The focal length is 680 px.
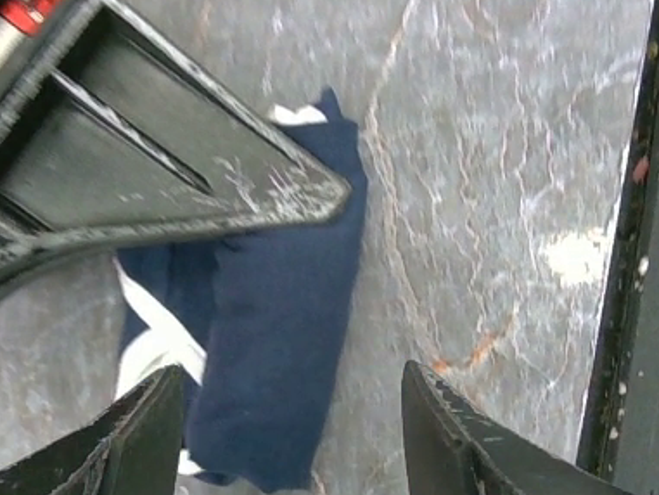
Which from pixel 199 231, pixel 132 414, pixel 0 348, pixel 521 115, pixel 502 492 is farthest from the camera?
pixel 0 348

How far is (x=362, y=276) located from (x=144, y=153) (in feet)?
0.236

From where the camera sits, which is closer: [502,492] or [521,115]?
[502,492]

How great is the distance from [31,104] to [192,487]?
121 millimetres

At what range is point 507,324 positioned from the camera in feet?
0.615

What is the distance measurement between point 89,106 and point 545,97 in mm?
124

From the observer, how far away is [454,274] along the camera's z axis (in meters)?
0.195

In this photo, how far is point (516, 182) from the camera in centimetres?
19.5

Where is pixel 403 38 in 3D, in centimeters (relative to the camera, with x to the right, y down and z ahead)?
(2.3, -6.4, 21.5)

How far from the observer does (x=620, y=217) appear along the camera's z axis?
18.4 centimetres

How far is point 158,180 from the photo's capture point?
17.4cm

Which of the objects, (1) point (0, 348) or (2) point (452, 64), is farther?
(1) point (0, 348)

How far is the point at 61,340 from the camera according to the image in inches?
9.15

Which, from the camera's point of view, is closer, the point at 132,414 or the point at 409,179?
the point at 132,414

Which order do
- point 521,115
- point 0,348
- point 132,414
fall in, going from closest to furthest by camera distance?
point 132,414, point 521,115, point 0,348

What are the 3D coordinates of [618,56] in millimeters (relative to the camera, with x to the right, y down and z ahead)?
(79, -52, 193)

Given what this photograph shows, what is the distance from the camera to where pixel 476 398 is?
7.32 inches

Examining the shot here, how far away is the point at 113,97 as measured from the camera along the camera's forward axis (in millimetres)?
173

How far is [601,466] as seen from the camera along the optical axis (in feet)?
0.567

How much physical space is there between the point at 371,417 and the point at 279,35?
0.418 ft

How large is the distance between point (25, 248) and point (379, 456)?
110 mm

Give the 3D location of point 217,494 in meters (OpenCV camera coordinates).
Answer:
(-0.035, 0.076, 0.203)
